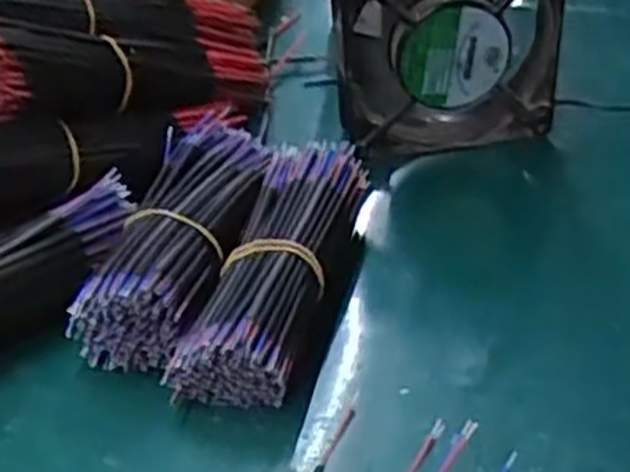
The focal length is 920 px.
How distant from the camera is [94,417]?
392 millimetres

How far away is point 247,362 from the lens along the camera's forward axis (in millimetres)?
365

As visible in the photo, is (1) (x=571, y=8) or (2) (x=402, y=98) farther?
(1) (x=571, y=8)

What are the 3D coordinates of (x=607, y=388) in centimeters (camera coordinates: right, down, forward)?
(12.4, 6.5, 38.6)

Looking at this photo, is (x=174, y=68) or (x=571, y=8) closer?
(x=174, y=68)

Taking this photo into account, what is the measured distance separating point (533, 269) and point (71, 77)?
24.8 cm

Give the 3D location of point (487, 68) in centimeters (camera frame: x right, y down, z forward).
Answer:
(9.4, -9.2, 49.7)

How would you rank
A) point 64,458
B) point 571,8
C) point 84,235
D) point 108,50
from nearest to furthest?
point 64,458 → point 84,235 → point 108,50 → point 571,8

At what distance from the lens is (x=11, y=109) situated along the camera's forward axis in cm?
42.4

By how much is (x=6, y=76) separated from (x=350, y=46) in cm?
17.2

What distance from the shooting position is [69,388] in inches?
15.98

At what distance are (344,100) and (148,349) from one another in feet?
0.64

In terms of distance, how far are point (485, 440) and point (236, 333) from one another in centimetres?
10.8

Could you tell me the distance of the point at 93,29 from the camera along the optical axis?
0.48 meters

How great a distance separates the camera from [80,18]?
47.6 cm

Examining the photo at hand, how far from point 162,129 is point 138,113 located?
14 millimetres

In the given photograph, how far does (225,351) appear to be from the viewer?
0.36 metres

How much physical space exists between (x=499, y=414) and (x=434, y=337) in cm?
5.3

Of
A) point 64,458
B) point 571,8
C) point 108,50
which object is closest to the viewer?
point 64,458

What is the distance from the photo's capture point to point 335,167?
18.59 inches

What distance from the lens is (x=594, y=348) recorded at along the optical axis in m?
0.41

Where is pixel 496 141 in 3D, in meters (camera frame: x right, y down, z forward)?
(0.106, -0.055, 0.533)

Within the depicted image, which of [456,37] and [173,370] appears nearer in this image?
[173,370]
